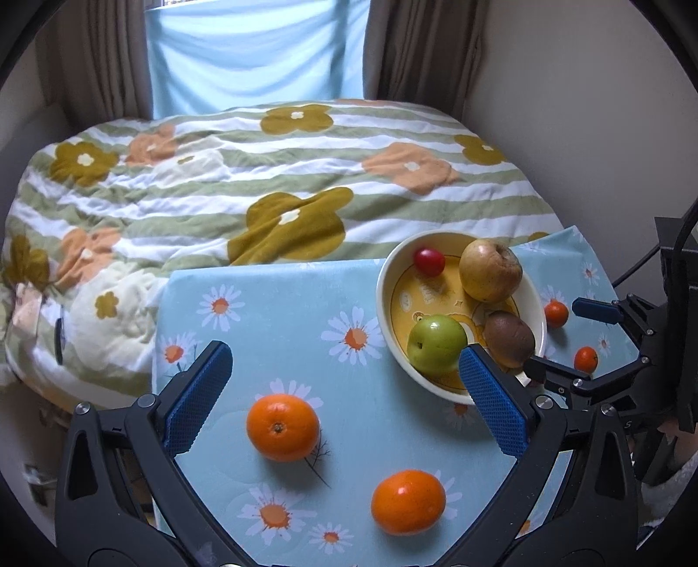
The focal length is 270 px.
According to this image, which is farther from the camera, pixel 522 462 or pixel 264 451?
pixel 264 451

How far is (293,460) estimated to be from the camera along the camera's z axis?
166mm

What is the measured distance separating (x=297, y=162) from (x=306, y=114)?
12.04 inches

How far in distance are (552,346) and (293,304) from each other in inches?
12.65

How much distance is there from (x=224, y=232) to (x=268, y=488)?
1.736 ft

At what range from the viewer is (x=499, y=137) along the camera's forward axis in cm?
101.1

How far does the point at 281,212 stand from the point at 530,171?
39.62 inches

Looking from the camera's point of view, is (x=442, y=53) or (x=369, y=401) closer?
(x=369, y=401)

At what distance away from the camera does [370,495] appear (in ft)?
0.544

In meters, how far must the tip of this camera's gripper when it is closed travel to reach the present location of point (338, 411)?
0.122

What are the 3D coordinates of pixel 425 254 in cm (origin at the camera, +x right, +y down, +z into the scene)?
(8.4, -1.4, 28.4)

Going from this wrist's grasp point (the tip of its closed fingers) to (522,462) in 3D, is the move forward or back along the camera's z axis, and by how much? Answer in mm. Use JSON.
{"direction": "back", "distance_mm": 89}

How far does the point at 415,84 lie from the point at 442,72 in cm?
17.2

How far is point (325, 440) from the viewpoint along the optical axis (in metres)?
0.195

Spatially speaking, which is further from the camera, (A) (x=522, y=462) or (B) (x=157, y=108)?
(B) (x=157, y=108)

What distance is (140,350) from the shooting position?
0.388m

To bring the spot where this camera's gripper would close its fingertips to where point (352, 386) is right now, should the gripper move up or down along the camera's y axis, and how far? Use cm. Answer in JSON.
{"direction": "down", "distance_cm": 7.3}

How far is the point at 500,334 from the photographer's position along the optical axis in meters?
0.226

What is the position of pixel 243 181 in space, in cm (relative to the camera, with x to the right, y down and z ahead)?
(-28.2, -23.1, 66.6)

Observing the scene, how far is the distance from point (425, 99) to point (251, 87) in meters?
0.903

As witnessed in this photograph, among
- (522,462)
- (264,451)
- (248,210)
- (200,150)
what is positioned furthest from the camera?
(200,150)

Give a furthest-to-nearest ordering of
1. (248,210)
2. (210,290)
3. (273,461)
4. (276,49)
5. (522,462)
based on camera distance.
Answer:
1. (276,49)
2. (248,210)
3. (210,290)
4. (273,461)
5. (522,462)

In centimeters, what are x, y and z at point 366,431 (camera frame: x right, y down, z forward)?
(1.6, 14.3, 20.2)

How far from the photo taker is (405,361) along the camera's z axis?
20.8 cm

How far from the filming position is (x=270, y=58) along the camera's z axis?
0.983 m

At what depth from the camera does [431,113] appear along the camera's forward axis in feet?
3.481

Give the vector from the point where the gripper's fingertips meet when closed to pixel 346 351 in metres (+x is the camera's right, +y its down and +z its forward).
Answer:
(-0.001, 0.045, 0.115)
